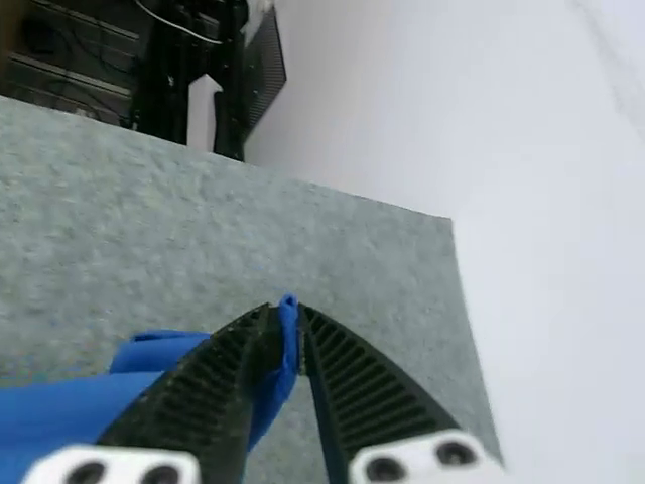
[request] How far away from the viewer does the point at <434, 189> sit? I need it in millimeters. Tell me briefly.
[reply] About 525 millimeters from the camera.
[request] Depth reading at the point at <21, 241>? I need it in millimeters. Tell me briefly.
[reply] Around 297 millimeters.
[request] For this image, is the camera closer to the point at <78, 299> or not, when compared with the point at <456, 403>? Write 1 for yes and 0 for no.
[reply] 1
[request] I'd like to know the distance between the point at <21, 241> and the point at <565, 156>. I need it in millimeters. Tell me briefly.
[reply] It comes to 424 millimeters.
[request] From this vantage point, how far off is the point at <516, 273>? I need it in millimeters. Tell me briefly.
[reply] The point at <516, 273> sits about 431 millimeters away.
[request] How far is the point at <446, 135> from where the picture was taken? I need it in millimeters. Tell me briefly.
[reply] Close to 517 millimeters.
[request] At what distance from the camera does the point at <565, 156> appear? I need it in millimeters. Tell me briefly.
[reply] About 398 millimeters.
